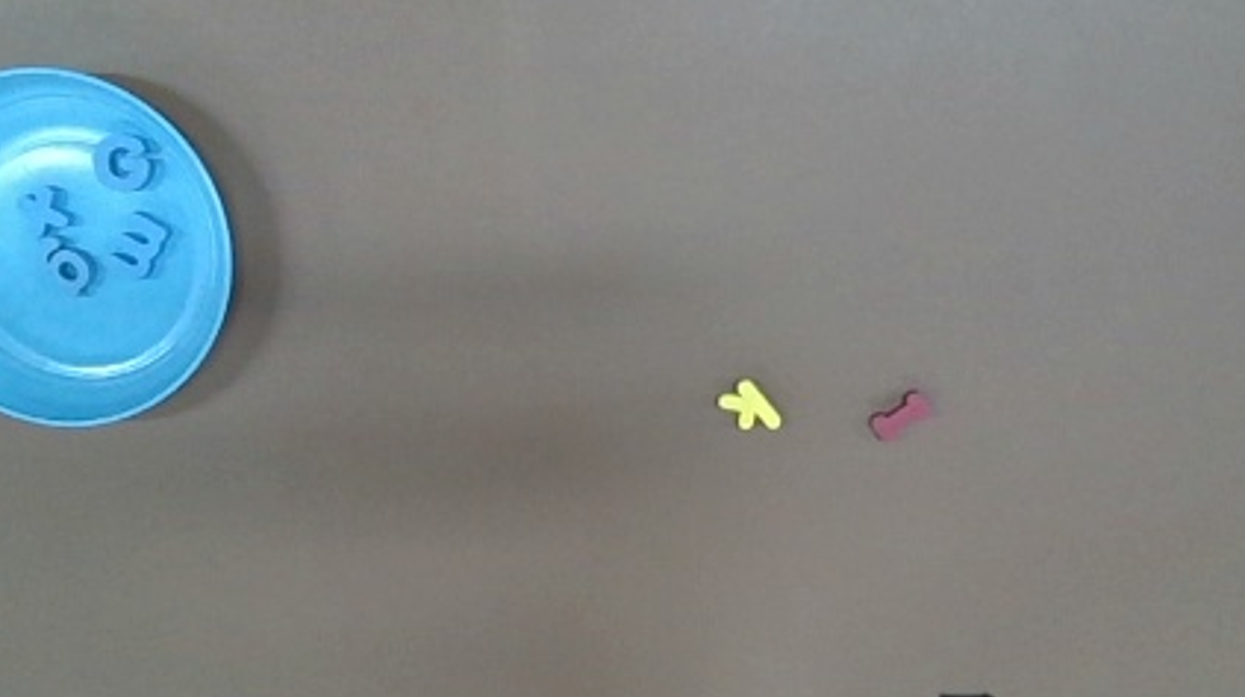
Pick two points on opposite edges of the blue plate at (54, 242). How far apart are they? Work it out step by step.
True size ~ 19.8 cm
Edges: (54, 69), (54, 424)
Size in the image = 424 - 69 = 355 px
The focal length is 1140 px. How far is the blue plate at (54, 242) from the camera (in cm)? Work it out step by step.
Depth = focal length * true size / size in the image = 1140 * 19.8 / 355 = 63.6 cm
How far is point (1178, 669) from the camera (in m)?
0.68
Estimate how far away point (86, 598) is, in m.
0.69
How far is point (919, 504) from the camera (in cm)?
65.9
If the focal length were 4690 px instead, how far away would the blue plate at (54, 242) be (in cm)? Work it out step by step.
Depth = focal length * true size / size in the image = 4690 * 19.8 / 355 = 261.6 cm
